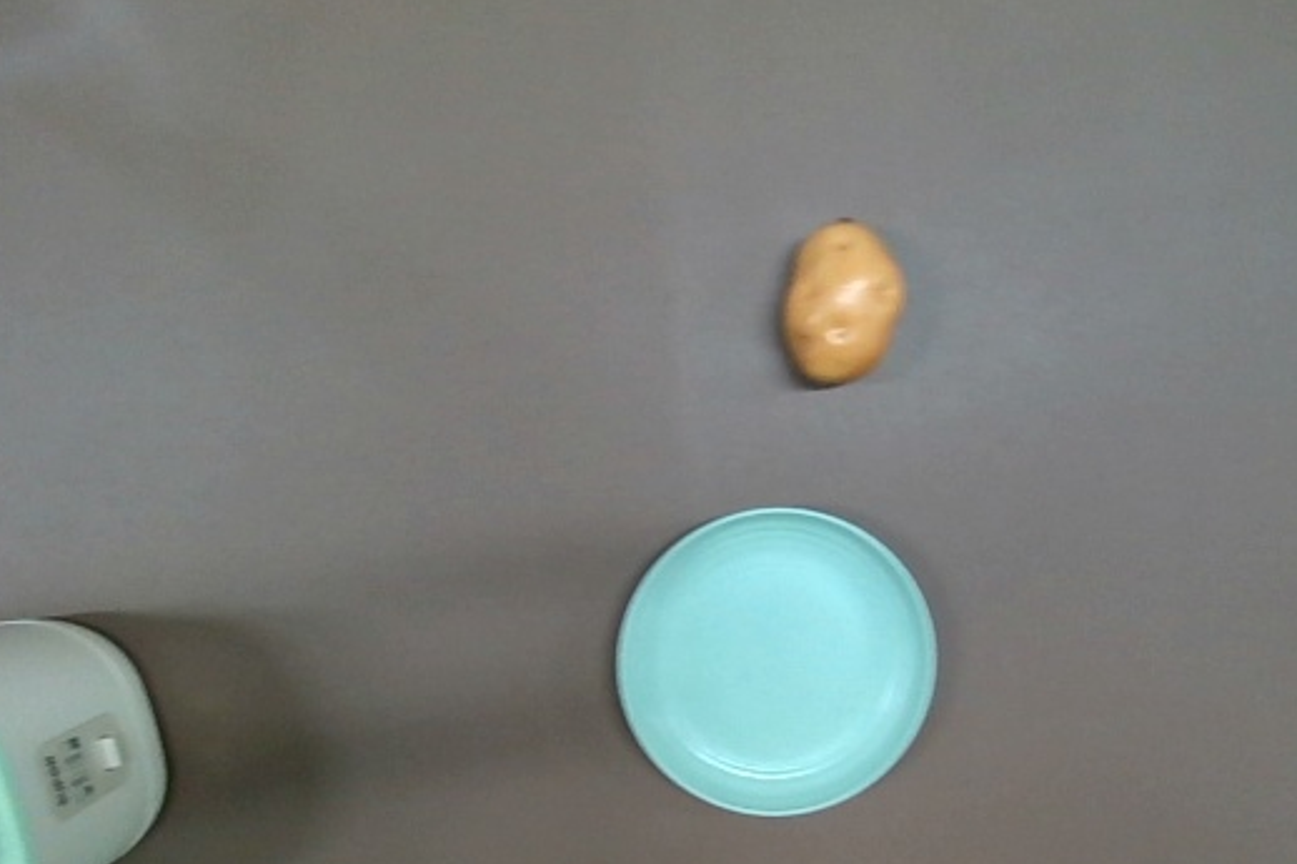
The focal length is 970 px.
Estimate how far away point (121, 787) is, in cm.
55.1
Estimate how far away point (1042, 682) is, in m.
0.64
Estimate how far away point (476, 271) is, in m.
0.58
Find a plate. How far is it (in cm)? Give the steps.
Location: (774, 649)
Endpoints: (617, 662), (935, 662)
Apparent size = 935 − 617 = 318 px
Actual size ≈ 20.0 cm
Distance = focal length × actual size / apparent size = 970 × 20.0 / 318 = 61.0 cm
